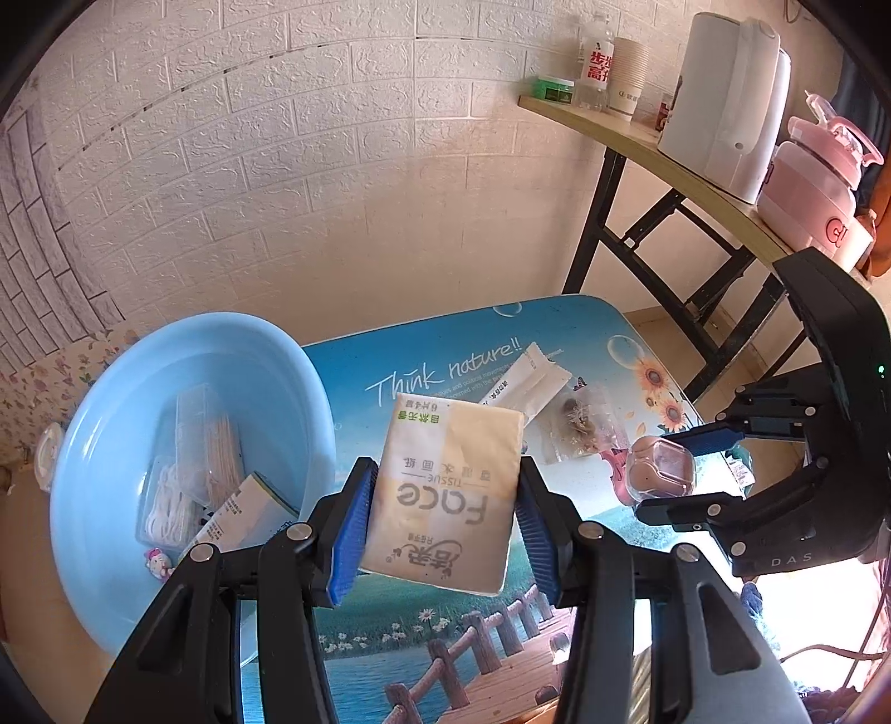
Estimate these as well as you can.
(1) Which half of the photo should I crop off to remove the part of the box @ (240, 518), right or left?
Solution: left
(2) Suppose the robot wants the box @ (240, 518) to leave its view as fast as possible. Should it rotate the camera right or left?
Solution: right
